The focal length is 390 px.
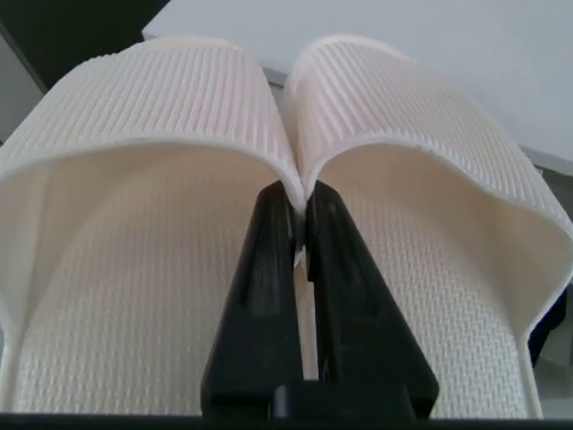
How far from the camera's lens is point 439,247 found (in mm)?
201

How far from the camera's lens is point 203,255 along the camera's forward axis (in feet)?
0.656

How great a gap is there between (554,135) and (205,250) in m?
0.271

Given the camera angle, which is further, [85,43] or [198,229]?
[85,43]

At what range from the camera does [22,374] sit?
6.46 inches

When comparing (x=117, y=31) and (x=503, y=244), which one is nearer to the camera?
(x=503, y=244)

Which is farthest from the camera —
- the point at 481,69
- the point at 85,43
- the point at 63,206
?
the point at 85,43

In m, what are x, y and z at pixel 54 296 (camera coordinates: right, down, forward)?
(-0.110, 0.039, 0.179)

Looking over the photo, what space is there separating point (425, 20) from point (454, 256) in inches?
10.83

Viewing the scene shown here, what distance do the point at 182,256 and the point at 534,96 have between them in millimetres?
306

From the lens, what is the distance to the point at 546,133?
29.9cm

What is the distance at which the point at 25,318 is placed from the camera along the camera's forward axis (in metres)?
0.181

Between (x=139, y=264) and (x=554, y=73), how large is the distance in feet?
1.193

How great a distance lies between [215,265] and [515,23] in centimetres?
37.5

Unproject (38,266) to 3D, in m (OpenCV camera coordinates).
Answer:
(-0.122, 0.026, 0.186)

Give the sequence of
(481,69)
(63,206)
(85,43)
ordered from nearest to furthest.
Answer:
(63,206) → (481,69) → (85,43)

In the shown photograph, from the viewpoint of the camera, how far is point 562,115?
0.310 m

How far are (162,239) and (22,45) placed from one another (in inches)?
14.63

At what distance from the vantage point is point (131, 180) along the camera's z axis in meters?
0.208

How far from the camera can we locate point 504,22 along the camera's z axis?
37.9 cm

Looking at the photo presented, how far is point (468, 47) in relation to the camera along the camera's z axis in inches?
14.04

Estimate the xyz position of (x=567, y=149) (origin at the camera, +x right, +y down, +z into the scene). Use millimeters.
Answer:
(204, -47, 289)

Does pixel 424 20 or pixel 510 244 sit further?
pixel 424 20
